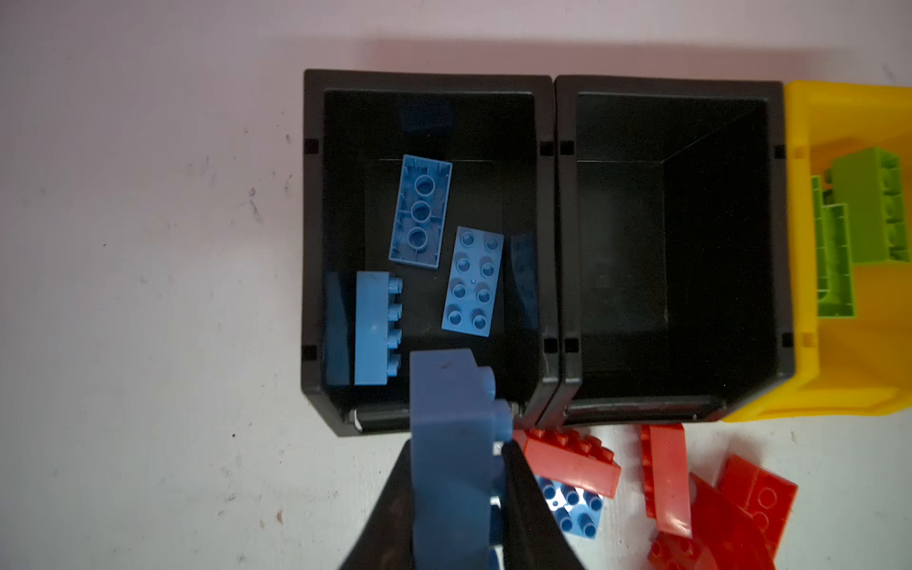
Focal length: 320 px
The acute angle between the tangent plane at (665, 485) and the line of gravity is 60 degrees.
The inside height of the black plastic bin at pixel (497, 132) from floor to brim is 3.1 inches.
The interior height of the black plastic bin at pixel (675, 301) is 3.0 inches.
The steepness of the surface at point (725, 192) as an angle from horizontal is 86 degrees.
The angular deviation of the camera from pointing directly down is 3 degrees.
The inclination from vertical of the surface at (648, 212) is 89 degrees.
